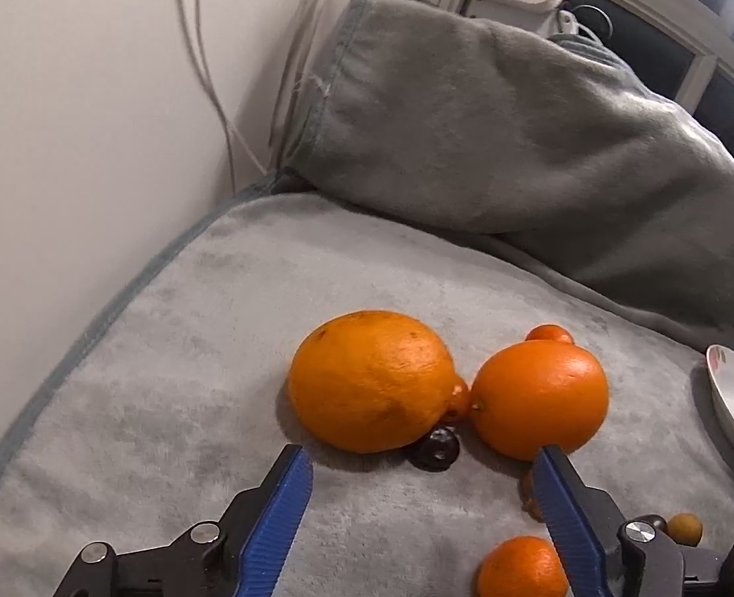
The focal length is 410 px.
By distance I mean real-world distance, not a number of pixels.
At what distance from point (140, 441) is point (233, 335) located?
3.15 inches

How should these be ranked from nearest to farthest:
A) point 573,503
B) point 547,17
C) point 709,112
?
point 573,503 < point 547,17 < point 709,112

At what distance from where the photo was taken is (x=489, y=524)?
0.159m

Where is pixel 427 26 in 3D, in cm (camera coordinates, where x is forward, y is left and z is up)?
(28.2, -4.1, 22.6)

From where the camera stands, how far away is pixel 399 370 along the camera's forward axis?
0.151 m

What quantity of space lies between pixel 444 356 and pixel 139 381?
0.145 metres

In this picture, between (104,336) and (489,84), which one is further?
(489,84)

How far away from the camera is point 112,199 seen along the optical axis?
18.9 cm

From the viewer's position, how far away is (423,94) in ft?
1.006

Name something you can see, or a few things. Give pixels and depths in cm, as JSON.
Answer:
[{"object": "smooth round large orange", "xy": [538, 398], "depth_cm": 17.1}, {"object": "dark purple plum", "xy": [435, 450], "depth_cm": 17.5}, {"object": "small mandarin", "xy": [521, 578], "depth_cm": 11.3}]

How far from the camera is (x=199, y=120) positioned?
247 mm

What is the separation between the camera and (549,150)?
30.0 cm

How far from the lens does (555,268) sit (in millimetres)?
375

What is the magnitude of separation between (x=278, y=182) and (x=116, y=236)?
161 mm

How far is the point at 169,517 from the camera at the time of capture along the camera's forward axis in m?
0.129

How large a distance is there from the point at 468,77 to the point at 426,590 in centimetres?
34.4

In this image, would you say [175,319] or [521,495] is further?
[175,319]

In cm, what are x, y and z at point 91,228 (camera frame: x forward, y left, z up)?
(17.9, 14.7, 4.1)
